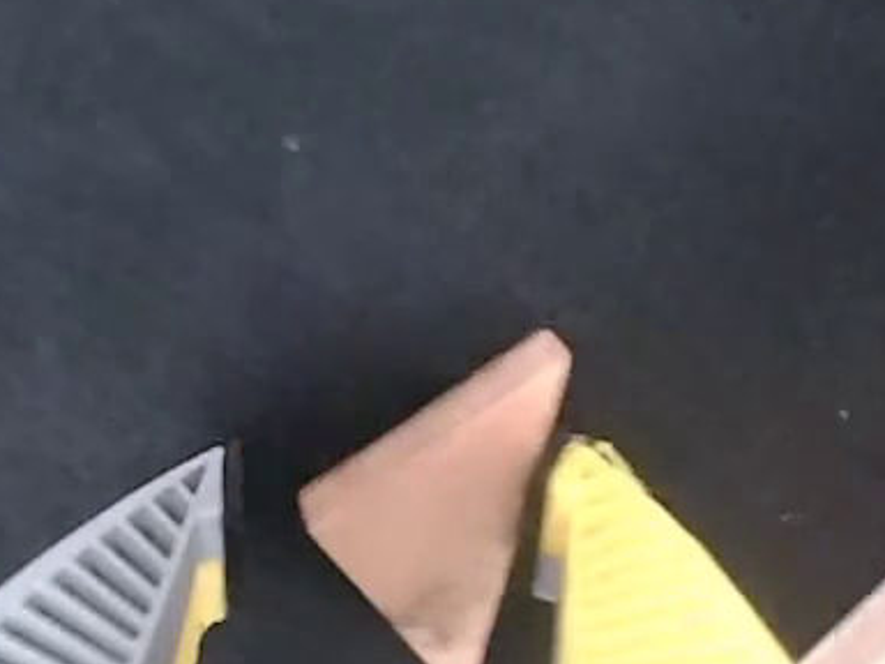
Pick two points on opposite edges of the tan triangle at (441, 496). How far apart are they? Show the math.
True size ≈ 2.3 cm
Endpoints: (340, 466), (519, 520)
Size in pixels = √((519 − 340)² + (520 − 466)²) = 187 px
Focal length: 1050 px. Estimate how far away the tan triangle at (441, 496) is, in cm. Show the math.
Depth = focal length × true size ÷ size in pixels = 1050 × 2.3 ÷ 187 = 12.9 cm
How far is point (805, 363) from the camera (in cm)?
11.9
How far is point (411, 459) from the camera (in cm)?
11.8
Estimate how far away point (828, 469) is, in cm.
12.5
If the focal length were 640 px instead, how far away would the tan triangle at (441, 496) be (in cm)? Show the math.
Depth = focal length × true size ÷ size in pixels = 640 × 2.3 ÷ 187 = 7.9 cm
